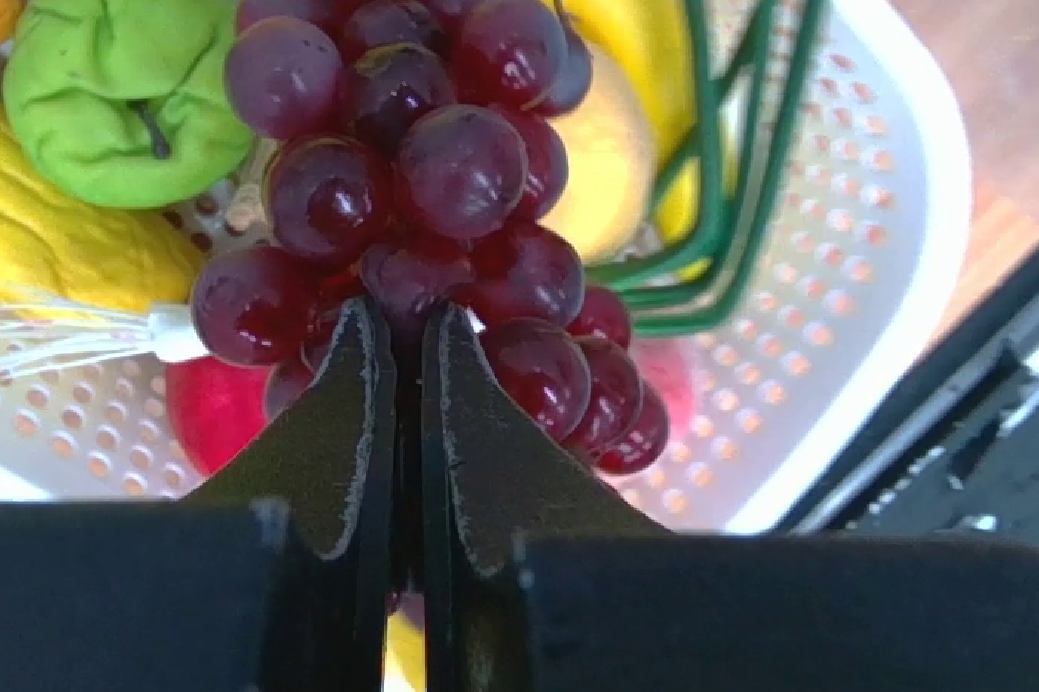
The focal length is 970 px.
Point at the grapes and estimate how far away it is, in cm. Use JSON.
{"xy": [415, 135], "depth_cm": 13.9}
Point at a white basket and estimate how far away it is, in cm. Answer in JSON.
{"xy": [904, 135], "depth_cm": 26.9}
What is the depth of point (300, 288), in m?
0.148
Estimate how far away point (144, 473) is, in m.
0.270
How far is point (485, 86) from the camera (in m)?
0.152
